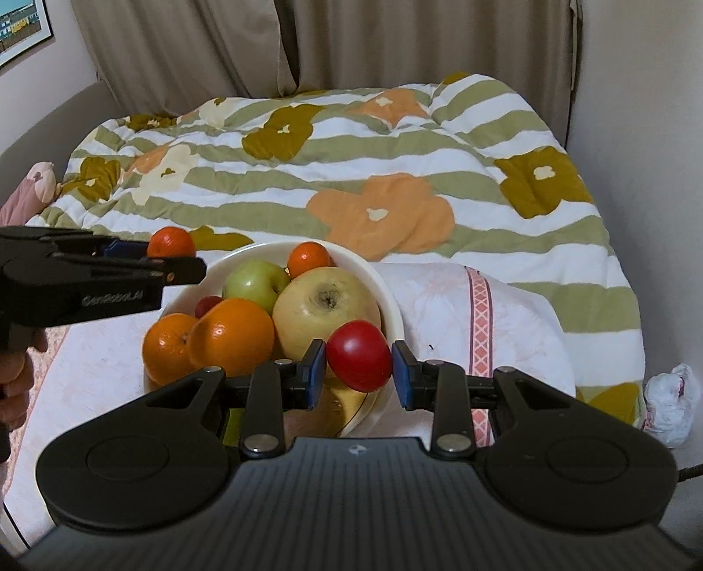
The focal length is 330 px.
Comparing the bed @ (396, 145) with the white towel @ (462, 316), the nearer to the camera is the white towel.
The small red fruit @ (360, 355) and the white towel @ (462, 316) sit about 13.4 cm from each other.
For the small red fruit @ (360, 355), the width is 2.7 cm.
